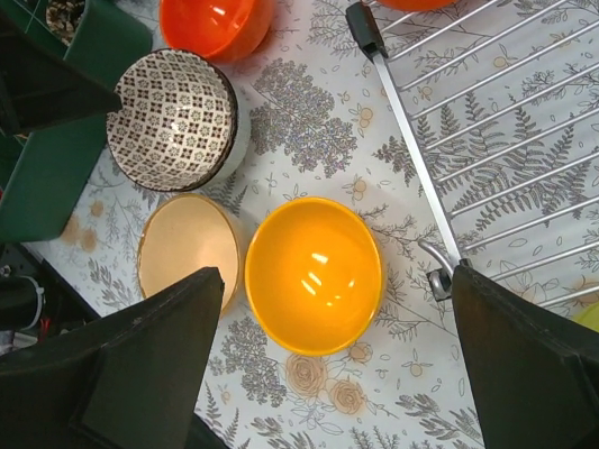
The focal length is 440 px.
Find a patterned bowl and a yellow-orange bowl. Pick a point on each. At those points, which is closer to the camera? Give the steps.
Patterned bowl: at (178, 136), depth ~ 40.0 cm
Yellow-orange bowl: at (312, 268), depth ~ 34.8 cm
Compare the depths: 34.8 < 40.0
Closer: yellow-orange bowl
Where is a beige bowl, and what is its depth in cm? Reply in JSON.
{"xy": [190, 235], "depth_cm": 38.7}
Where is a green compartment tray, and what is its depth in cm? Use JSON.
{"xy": [41, 171], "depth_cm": 46.1}
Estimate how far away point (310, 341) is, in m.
0.32
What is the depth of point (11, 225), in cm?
47.1
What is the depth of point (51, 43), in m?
0.49
